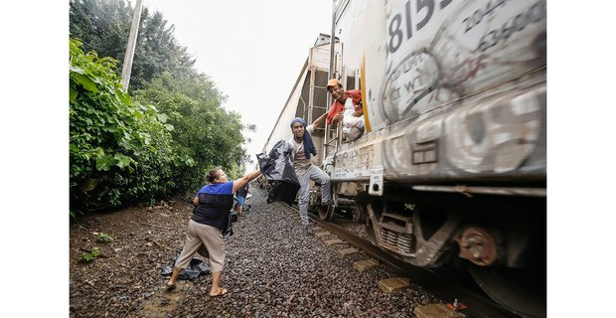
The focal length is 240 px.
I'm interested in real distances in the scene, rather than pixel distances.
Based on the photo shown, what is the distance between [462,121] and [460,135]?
0.07 meters

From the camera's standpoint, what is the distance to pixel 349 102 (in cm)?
336

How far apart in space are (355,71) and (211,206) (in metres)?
2.70

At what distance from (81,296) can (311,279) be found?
92.5 inches

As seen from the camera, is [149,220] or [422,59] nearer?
[422,59]

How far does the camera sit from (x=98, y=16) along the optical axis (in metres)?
16.0

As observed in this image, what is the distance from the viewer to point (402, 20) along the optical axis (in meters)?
1.93

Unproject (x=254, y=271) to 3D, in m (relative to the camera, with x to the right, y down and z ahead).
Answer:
(-0.68, 1.44, 3.06)

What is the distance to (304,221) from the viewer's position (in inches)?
195

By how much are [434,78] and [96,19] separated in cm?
2248

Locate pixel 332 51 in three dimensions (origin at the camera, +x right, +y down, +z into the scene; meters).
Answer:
(0.45, -1.98, 4.40)

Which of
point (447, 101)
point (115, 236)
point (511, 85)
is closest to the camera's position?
point (511, 85)

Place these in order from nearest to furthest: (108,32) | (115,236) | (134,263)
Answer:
1. (134,263)
2. (115,236)
3. (108,32)

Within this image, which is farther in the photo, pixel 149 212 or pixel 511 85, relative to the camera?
pixel 149 212

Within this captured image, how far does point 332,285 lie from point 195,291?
1.50 metres

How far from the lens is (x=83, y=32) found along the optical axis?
14938 millimetres

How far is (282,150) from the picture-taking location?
3146mm

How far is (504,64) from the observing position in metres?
1.17

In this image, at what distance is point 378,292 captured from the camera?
2.45 meters

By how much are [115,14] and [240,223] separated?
1972 cm

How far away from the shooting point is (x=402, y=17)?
75.9 inches

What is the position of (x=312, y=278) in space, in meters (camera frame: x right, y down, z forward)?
(0.05, 1.40, 2.80)

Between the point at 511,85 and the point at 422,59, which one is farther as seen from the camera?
the point at 422,59
